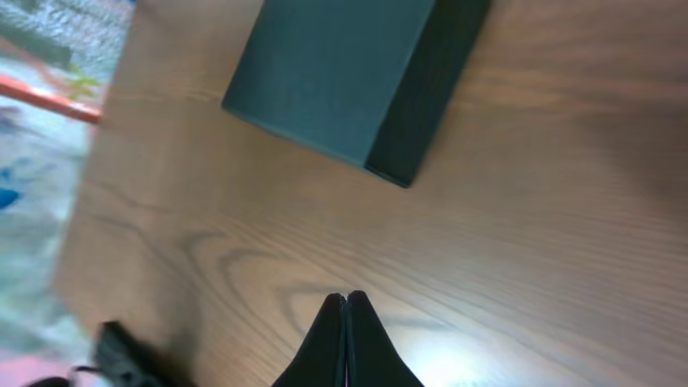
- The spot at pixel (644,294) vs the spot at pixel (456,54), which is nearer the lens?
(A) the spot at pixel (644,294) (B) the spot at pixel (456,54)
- (A)
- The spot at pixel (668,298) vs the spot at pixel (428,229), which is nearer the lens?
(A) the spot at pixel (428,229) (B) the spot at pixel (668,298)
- (B)
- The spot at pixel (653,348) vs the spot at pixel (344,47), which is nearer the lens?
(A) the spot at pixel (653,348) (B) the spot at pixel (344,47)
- (A)
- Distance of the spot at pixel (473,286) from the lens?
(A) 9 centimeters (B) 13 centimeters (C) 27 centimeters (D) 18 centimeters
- (C)
